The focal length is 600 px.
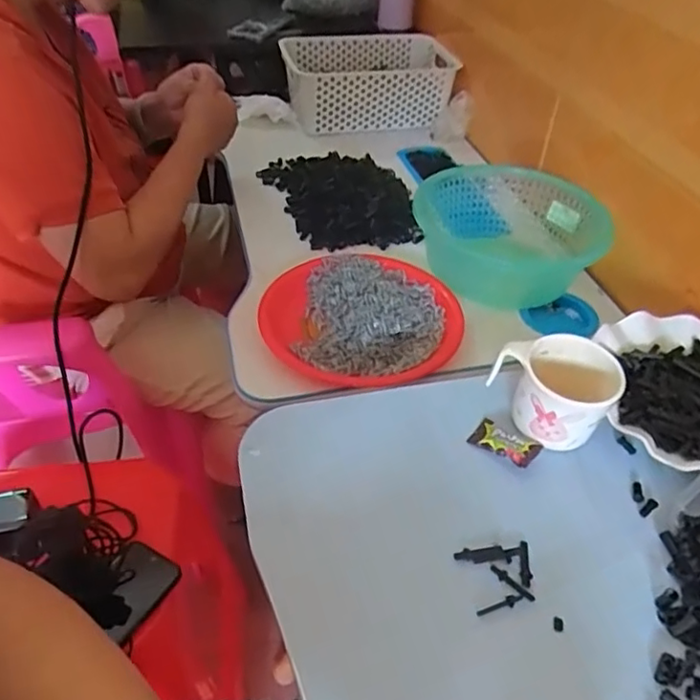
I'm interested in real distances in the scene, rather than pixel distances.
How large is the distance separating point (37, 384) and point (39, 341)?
0.262 m

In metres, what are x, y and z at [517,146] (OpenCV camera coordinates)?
(0.288, -0.349, 1.025)

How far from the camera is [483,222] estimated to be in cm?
86.0

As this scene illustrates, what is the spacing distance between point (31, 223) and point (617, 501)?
698 mm

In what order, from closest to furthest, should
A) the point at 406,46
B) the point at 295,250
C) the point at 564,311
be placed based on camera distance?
the point at 564,311 < the point at 295,250 < the point at 406,46

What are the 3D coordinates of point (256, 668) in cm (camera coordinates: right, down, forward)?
(-16.3, 55.8, 104.1)

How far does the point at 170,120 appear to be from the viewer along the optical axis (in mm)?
986

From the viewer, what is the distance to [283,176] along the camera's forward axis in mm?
988

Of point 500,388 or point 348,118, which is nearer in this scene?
point 500,388

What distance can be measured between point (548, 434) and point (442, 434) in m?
0.085

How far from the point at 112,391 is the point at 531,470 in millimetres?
653

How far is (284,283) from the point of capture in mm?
740

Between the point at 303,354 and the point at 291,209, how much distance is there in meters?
0.322

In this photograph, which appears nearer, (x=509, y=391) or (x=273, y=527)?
(x=273, y=527)

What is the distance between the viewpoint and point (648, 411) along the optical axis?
0.502 metres

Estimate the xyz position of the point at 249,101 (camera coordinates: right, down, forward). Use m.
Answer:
(-0.202, -0.496, 1.194)

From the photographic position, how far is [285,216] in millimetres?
906

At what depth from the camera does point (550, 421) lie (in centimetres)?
46.9

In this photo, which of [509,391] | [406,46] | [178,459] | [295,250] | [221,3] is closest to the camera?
[509,391]

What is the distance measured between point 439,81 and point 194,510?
2.922 feet

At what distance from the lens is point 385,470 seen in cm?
47.3

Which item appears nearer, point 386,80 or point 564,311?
point 564,311

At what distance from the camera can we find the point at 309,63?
120.2cm
